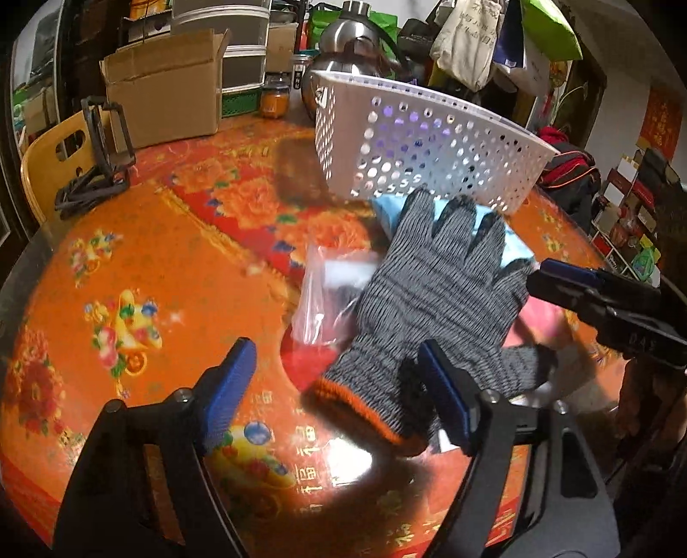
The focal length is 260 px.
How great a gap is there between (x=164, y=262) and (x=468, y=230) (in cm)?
23.8

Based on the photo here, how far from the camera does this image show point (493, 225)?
0.178 metres

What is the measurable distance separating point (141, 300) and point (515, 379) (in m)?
0.249

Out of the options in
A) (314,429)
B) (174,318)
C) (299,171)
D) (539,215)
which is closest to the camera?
(314,429)

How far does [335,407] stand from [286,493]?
5.5cm

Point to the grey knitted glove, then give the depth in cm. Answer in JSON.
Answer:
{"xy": [434, 300], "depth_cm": 15.0}

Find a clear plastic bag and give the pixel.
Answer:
[326,295]

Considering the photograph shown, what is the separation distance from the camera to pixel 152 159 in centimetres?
31.1

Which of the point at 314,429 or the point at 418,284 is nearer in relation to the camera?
the point at 314,429

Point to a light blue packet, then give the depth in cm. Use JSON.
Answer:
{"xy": [510, 244], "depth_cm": 20.1}

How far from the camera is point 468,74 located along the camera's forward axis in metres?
0.636

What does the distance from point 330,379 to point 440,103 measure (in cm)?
21.6

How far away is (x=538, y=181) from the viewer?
0.661m

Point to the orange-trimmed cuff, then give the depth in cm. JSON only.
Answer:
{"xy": [356, 407], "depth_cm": 10.1}

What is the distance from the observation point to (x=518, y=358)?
12.5cm

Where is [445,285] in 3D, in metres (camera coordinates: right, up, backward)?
(0.068, -0.009, -0.155)

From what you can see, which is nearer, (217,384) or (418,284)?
(217,384)

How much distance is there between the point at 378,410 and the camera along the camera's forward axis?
0.101 meters

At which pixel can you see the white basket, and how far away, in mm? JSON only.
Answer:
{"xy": [411, 142], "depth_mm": 205}

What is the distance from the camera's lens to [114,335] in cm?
12.7

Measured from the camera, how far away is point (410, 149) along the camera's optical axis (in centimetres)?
21.0

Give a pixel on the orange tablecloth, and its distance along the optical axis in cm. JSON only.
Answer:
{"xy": [142, 274], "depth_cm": 16.6}

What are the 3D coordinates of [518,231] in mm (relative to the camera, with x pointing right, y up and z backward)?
(248, 53, -294)
